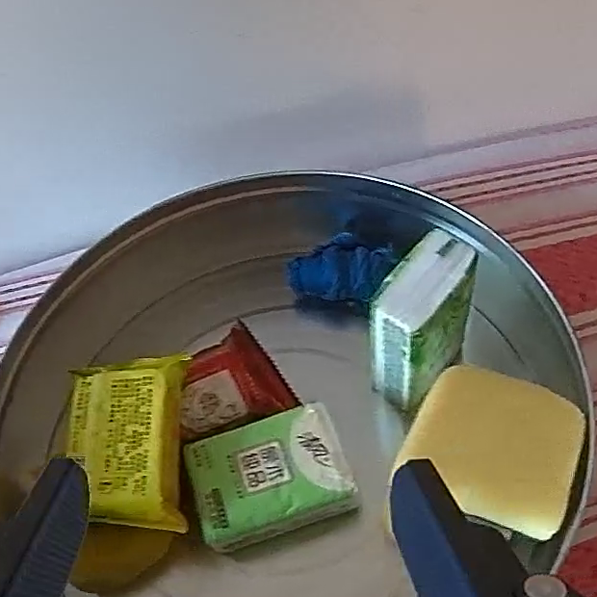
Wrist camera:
Query: From the camera's view, to reach the dark red packet @ (232,384), which way must the yellow cracker packet @ (125,410) travel horizontally?
Result: right
Query: If the green packet @ (275,476) were picked up and set down at the yellow cracker packet @ (125,410), which way would it have moved across the image: left or right?
Result: left
Query: Which is it in the photo: is the dark red packet @ (232,384) up or down from the green packet @ (275,476)?
Result: up
Query: Does the green packet @ (275,476) have a width below 4in?
Result: yes
